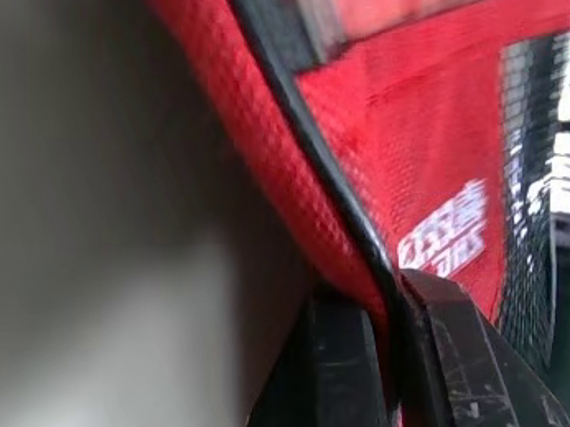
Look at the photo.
| camera depth of pixel [330, 289] | 8 cm. |
| pixel [266, 170] depth value | 7 cm. |
| depth of pixel [238, 106] | 7 cm. |
| pixel [348, 271] distance from viewpoint | 8 cm. |
| which nearer pixel [348, 366] or pixel [468, 89] | Pixel [348, 366]. |
| depth of pixel [331, 310] | 8 cm. |
